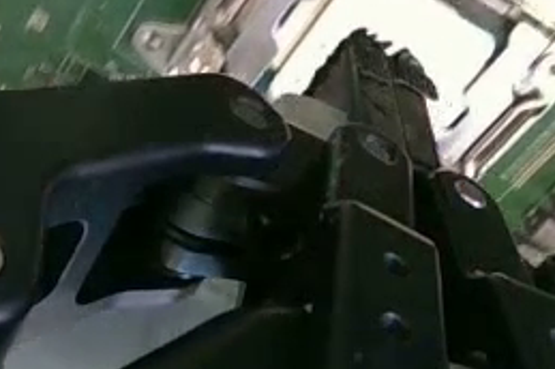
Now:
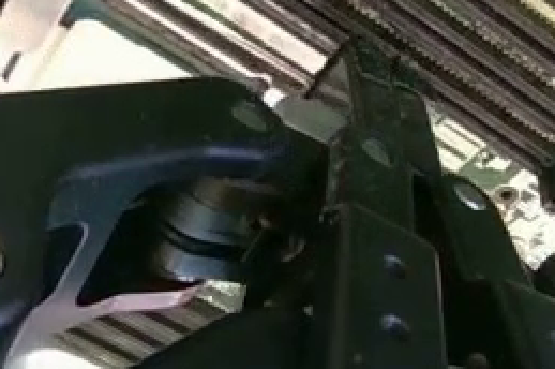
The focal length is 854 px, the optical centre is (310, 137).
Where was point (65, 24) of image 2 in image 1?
out of view
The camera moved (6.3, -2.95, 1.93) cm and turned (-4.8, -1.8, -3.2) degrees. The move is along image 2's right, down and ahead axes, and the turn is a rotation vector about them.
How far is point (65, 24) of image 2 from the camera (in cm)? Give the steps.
Match in image 1: out of view, so can't triangulate
Depth ≈ 16.4 cm
